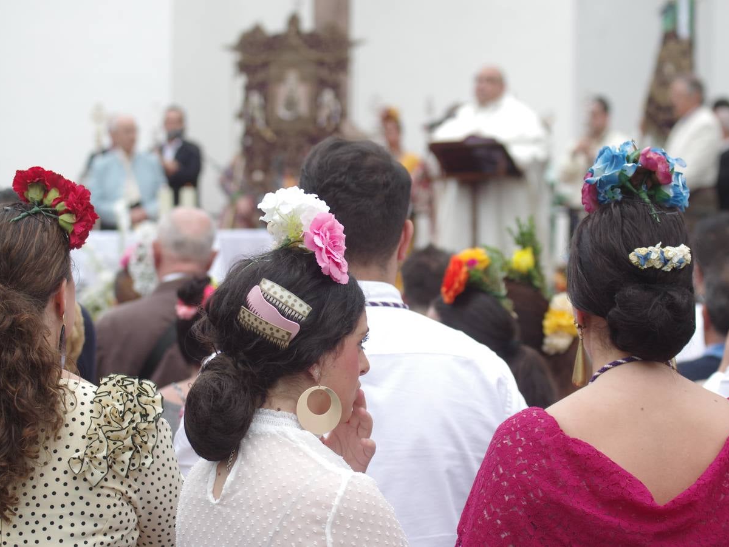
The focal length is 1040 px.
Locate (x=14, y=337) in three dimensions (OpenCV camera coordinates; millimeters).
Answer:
(-598, 108, 1771)

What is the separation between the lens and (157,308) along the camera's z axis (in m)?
4.04

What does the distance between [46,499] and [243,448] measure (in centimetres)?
37

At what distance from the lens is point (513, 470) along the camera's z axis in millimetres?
1731

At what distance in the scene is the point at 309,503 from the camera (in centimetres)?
160

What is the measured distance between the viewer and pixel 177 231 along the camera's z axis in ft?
14.4

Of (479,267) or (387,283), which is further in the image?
(479,267)

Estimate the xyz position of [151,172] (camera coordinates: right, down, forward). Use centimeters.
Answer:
(-213, -101, 1036)

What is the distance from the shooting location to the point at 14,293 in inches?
71.2

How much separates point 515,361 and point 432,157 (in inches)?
442

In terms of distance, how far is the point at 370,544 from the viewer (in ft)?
5.28

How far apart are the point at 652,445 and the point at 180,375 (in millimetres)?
2409

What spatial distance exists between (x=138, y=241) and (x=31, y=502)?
13.8 ft

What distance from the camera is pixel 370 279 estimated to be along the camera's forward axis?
246cm

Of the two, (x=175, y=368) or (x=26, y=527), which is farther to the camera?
(x=175, y=368)

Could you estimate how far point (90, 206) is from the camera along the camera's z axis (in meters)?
2.01

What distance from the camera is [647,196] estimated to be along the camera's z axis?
191 cm

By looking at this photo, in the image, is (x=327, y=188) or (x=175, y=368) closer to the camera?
(x=327, y=188)

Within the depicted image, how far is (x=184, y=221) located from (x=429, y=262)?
3.59 ft

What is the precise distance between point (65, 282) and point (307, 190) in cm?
75

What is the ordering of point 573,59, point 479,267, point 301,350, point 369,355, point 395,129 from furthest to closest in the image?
point 573,59, point 395,129, point 479,267, point 369,355, point 301,350

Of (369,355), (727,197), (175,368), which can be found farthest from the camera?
(727,197)

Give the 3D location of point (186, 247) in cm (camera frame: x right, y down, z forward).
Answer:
(-75, -11, 438)
